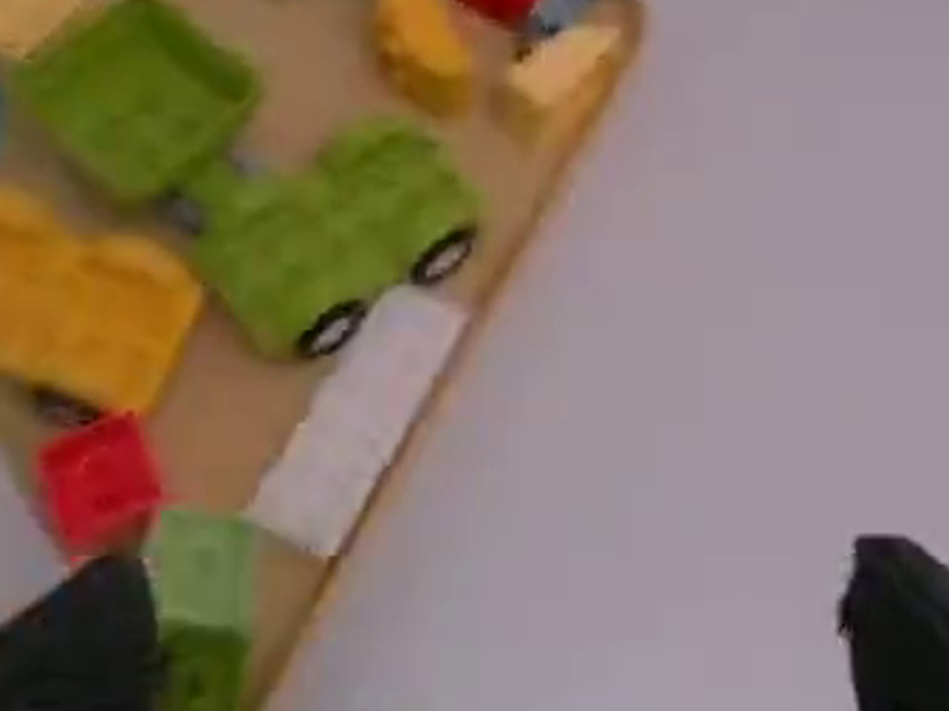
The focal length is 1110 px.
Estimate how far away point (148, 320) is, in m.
0.360
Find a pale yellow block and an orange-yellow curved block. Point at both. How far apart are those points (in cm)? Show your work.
Pale yellow block: at (21, 18), depth ≈ 41.6 cm
Orange-yellow curved block: at (419, 40), depth ≈ 41.7 cm
Gap in the image plane ≈ 15.1 cm
Depth gap = 41.7 - 41.6 = 0.1 cm
Total distance = √(gap in the image plane² + depth gap²) = √(15.1² + 0.1²) = 15.1 cm
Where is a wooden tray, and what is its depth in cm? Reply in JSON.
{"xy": [292, 633], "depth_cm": 33.4}
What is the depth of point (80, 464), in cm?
33.4
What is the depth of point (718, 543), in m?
0.370
